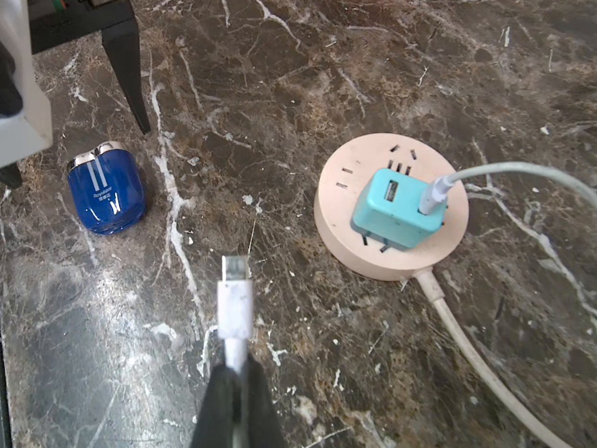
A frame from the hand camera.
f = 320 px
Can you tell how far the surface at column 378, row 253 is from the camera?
around 9.1 inches
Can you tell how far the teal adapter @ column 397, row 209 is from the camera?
around 7.6 inches
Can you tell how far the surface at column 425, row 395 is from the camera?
around 9.1 inches
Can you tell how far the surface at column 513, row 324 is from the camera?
around 9.9 inches
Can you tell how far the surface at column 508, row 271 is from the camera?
around 10.4 inches
